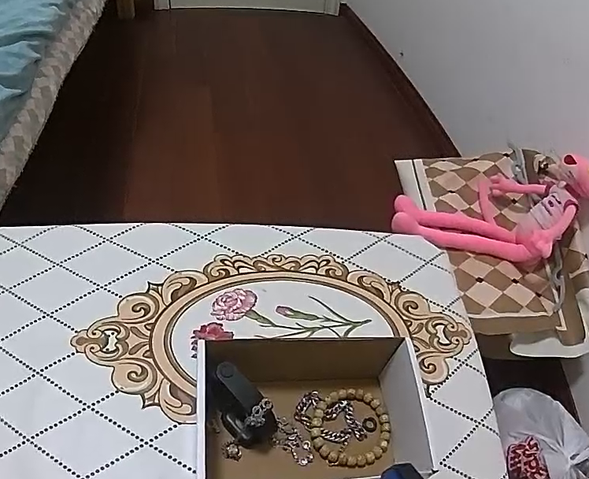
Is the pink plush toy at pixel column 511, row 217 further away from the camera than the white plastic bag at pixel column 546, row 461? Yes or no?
yes
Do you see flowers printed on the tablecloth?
Yes, there are pink and red flowers printed on it.
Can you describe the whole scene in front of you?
I'm looking at a table with a white, diamond-patterned cover decorated with flowers in an ornate frame, and an open box on it holds a beaded bracelet, some chain-like jewellery and a black object. To the right, a long-limbed pink plush toy lies on a brown checked cloth, with a white plastic bag below it. Behind the table are a dark reddish-brown floor and the edge of a bed.
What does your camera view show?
It shows an open box of jewellery and other small items on a patterned tablecloth in a room, with a pink plush toy lying off to the right.
